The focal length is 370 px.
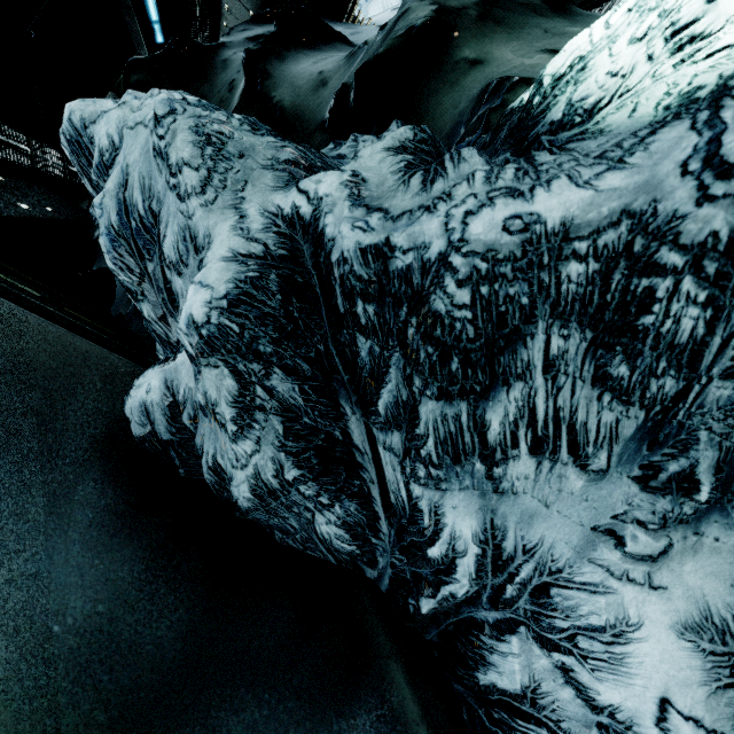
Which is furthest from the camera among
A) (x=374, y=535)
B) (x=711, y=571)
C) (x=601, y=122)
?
(x=374, y=535)

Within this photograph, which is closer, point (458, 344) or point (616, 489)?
point (458, 344)

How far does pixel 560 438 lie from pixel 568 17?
8.91 feet

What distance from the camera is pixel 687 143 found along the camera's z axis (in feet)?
1.53

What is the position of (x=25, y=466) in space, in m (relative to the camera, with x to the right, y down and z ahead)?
(-0.81, 0.24, 0.88)

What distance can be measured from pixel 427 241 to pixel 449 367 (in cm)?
26

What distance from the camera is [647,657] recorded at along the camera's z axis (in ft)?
2.62

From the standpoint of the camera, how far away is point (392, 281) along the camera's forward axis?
0.75 m

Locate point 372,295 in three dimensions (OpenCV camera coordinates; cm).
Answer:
(1, -16, 81)

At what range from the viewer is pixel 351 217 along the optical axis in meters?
0.77

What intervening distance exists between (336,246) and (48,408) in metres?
1.01

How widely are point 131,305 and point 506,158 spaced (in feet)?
7.67

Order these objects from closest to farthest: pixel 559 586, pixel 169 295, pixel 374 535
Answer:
pixel 559 586 < pixel 169 295 < pixel 374 535

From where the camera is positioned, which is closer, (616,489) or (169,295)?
(616,489)

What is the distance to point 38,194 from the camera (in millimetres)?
3553

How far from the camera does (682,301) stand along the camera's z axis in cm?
52

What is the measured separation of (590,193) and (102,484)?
125 cm

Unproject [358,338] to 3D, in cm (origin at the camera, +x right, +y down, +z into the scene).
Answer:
(-2, -7, 91)

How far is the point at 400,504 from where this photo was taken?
112 cm

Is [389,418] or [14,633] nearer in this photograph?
[14,633]

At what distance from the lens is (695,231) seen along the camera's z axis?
47cm

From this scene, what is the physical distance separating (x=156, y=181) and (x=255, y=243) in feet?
1.20

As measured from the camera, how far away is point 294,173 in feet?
3.01
